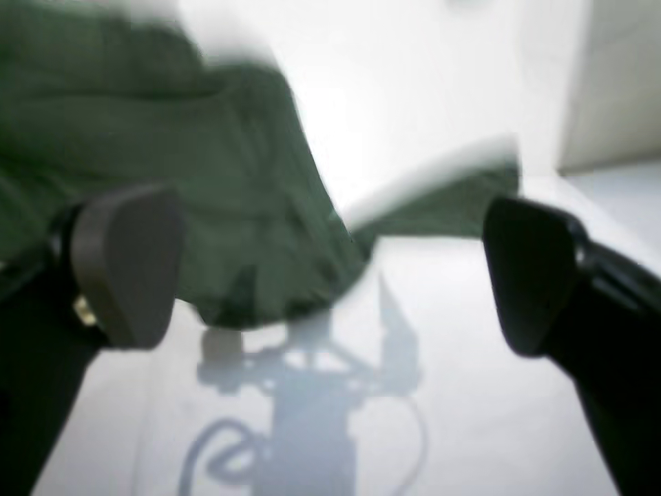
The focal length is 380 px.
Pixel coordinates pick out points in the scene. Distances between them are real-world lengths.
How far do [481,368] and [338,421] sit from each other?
0.496 feet

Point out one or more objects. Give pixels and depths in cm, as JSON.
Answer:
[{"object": "shirt", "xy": [96, 173], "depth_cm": 34.0}]

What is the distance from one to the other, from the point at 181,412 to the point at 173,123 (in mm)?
265

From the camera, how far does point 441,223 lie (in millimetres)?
368

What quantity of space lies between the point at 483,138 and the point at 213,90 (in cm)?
26.6

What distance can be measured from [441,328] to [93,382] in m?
0.33

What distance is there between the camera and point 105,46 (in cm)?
34.0

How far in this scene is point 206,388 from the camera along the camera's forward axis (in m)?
0.35

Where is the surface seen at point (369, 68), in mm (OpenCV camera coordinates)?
(38, -175, 368)

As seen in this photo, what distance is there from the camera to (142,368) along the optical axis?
0.34 meters

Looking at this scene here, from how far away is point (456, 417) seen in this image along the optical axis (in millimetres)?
374

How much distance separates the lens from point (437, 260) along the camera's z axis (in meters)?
0.37

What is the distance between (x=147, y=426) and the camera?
344 mm

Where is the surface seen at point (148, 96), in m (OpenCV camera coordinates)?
(-0.168, -0.139, 0.347)

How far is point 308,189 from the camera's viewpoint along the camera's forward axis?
35.6cm
